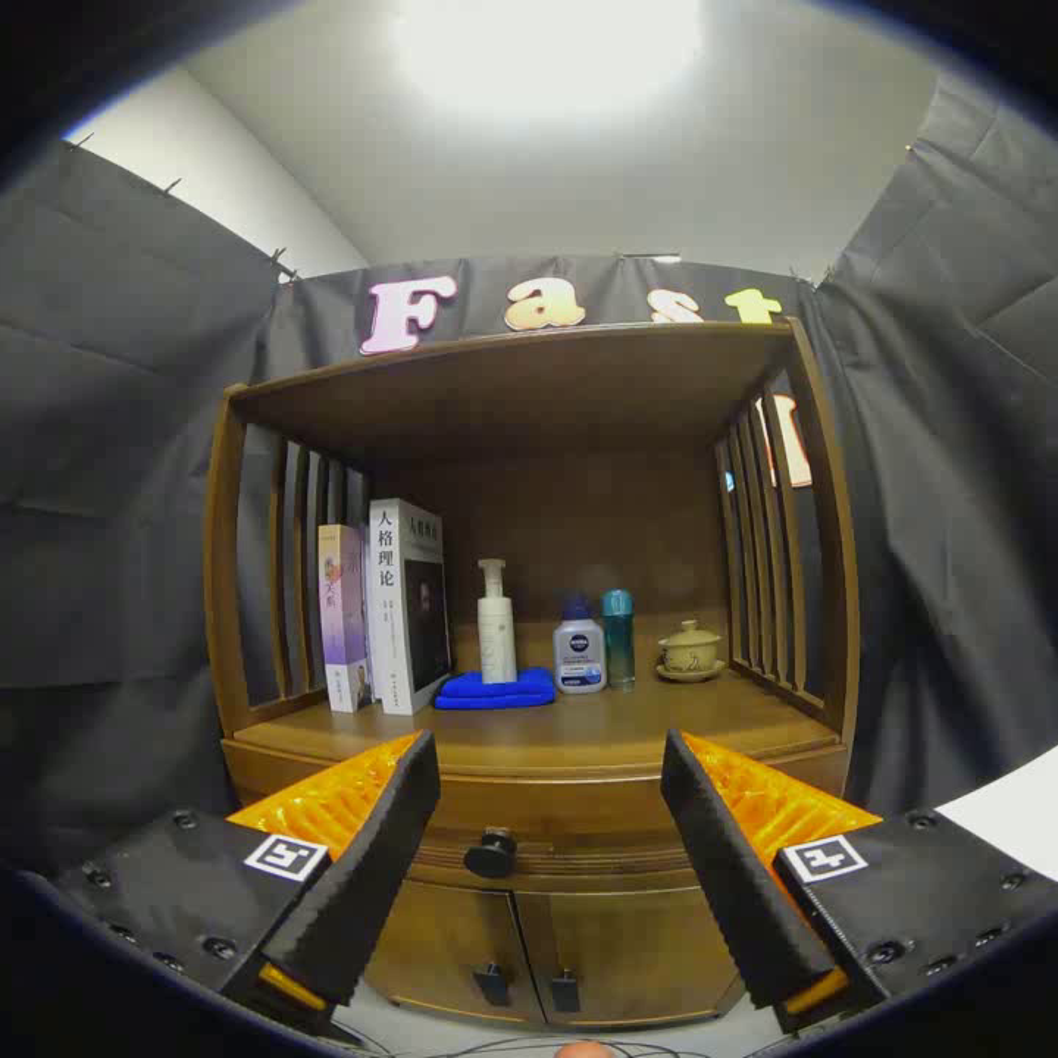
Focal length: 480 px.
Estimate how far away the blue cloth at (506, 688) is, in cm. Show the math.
Real size ~ 13.1 cm
Edges: (437, 694), (555, 685)
Apparent size = sqrt((555 - 437)**2 + (694 - 685)**2) = 118 px
Depth = focal length * real size / apparent size = 480 * 13.1 / 118 = 53.3 cm
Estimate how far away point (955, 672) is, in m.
0.72
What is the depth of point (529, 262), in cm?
154.2
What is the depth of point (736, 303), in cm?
161.9
